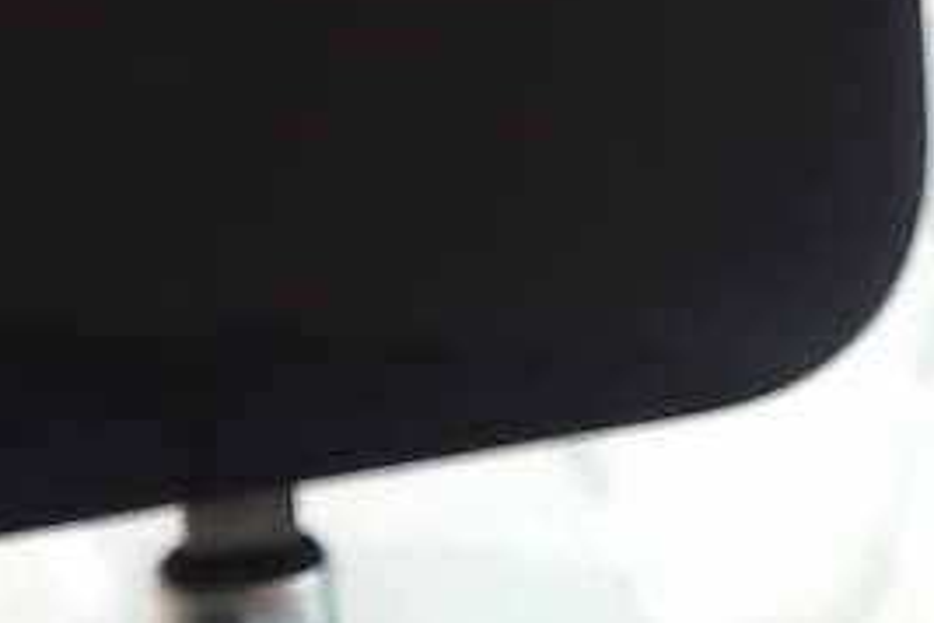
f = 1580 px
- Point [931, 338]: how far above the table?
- Point [931, 338] is 0.000 metres above the table.
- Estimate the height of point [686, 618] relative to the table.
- Measured up from the table, point [686, 618] is at 0.000 metres.
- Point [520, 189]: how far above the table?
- Relative to the table, the height of point [520, 189] is 0.163 metres.
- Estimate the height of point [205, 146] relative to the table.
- Measured up from the table, point [205, 146] is at 0.160 metres.
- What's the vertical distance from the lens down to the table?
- The camera is 0.225 metres above the table.
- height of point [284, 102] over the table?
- Measured up from the table, point [284, 102] is at 0.162 metres.
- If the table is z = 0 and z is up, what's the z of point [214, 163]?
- Measured up from the table, point [214, 163] is at 0.159 metres.
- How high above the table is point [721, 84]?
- Relative to the table, the height of point [721, 84] is 0.168 metres.
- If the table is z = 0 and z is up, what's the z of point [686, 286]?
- Measured up from the table, point [686, 286] is at 0.163 metres.
